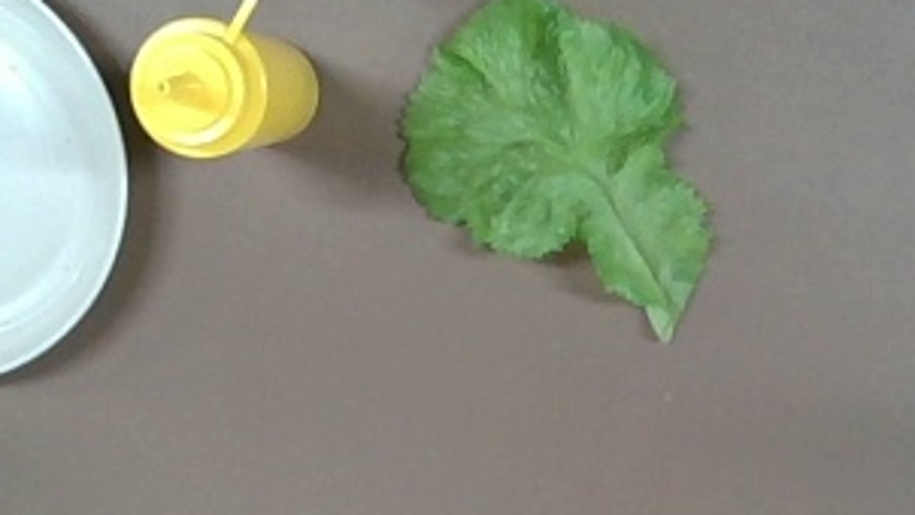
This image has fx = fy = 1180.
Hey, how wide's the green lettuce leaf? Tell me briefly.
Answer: Something like 14.3 cm.
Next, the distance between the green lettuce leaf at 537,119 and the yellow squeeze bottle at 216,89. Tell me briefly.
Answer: Approximately 17.6 cm.
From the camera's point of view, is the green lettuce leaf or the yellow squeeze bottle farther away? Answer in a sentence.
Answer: It's the green lettuce leaf.
